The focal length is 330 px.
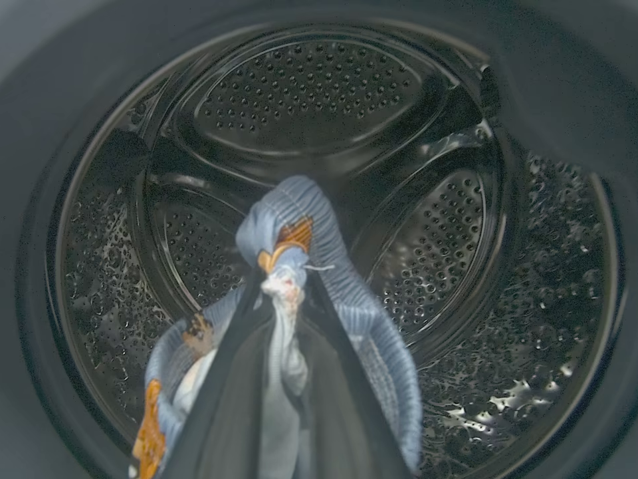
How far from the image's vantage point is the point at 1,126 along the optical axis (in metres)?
0.102

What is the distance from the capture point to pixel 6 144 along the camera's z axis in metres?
0.110

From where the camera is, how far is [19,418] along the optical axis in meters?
0.154

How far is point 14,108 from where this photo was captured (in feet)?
0.331
